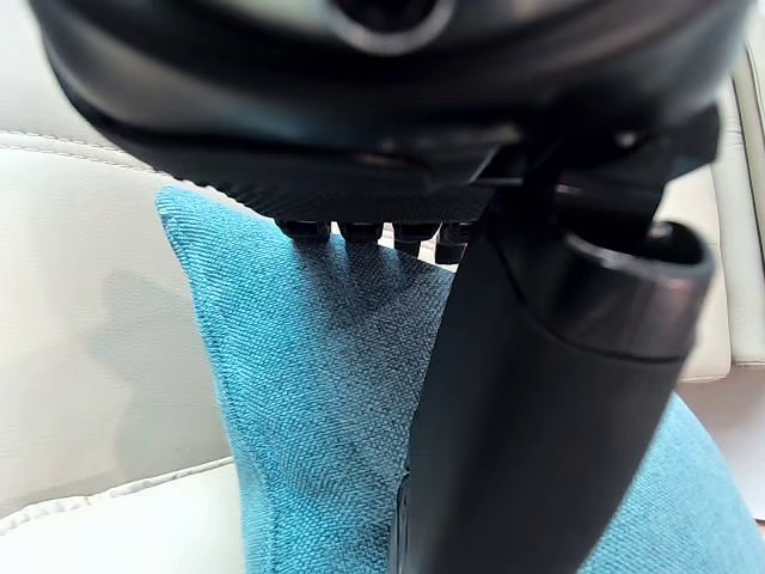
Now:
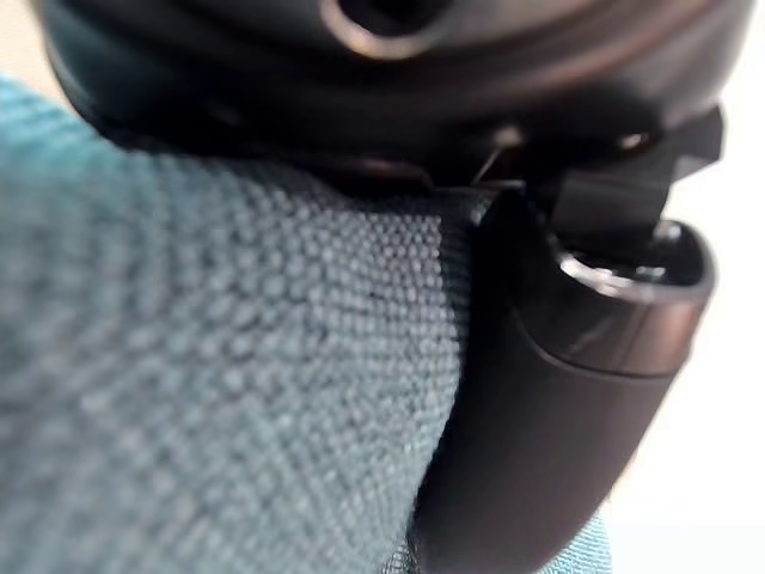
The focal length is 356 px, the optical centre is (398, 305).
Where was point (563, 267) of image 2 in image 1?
moved
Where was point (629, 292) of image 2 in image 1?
moved
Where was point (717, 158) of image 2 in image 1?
on the gripper
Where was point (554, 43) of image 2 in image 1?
moved
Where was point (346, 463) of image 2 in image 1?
out of view
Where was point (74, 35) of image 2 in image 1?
on the gripper
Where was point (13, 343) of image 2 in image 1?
out of view
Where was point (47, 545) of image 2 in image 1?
out of view
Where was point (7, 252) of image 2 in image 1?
out of view
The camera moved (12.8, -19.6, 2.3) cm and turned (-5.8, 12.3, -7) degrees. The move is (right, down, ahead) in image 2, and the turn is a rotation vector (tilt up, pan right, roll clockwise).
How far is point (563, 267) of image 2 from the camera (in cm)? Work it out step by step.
Match in image 1: it moved, so can't triangulate
Depth by eye ≈ 5.2 cm
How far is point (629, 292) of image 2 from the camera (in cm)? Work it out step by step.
Match in image 1: it moved, so can't triangulate
Depth by eye ≈ 5.1 cm
